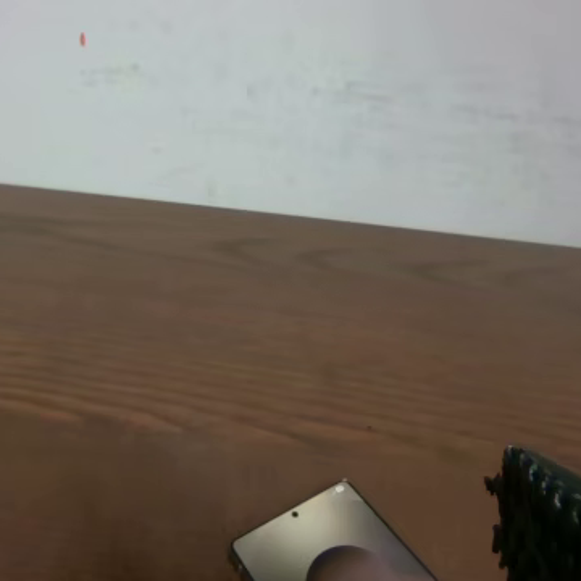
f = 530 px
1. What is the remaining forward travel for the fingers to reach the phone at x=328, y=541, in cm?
10 centimetres along the approach axis.
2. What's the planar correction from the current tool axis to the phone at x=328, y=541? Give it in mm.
Go 38 millimetres right and 150 millimetres down.
